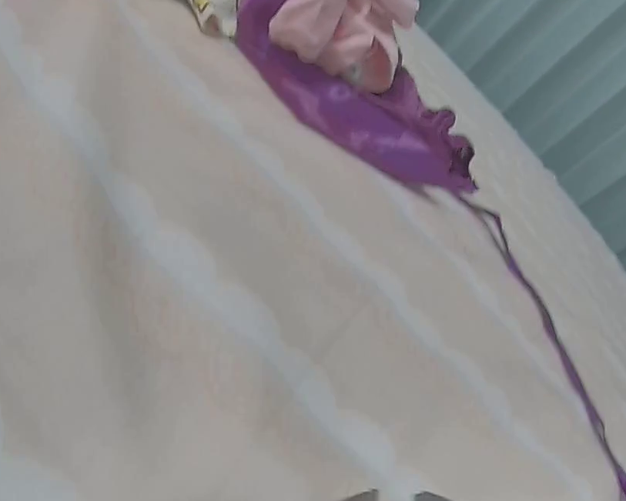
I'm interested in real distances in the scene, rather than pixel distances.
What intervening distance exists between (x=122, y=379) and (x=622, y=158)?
1.40m

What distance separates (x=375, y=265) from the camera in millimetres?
193

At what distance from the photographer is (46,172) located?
12.3 centimetres

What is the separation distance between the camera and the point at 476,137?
51.6 centimetres

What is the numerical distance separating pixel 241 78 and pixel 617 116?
126.8 cm

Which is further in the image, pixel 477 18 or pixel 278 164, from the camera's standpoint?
pixel 477 18

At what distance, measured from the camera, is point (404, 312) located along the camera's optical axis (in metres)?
0.18

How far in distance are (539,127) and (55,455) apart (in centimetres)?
139.4

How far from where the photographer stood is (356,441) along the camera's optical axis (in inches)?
4.90

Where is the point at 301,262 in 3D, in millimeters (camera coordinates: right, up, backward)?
(-5, -5, -164)

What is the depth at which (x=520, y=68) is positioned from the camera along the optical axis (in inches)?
43.98

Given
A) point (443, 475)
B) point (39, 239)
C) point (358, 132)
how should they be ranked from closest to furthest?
1. point (39, 239)
2. point (443, 475)
3. point (358, 132)

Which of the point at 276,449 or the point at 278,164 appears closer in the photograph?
the point at 276,449

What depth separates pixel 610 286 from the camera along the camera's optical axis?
22.07 inches

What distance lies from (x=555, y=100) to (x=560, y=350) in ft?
3.75

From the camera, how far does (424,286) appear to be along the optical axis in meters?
0.21

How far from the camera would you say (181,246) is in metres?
0.14

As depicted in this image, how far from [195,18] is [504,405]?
30.4 centimetres

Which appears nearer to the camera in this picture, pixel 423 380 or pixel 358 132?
pixel 423 380

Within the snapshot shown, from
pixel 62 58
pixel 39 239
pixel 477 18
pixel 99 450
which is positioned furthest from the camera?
pixel 477 18

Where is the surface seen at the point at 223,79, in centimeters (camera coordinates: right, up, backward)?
(-5.2, 9.6, -22.1)

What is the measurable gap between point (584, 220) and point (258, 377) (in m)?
0.96

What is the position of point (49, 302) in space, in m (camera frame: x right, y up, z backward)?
(-0.071, -0.012, -0.100)
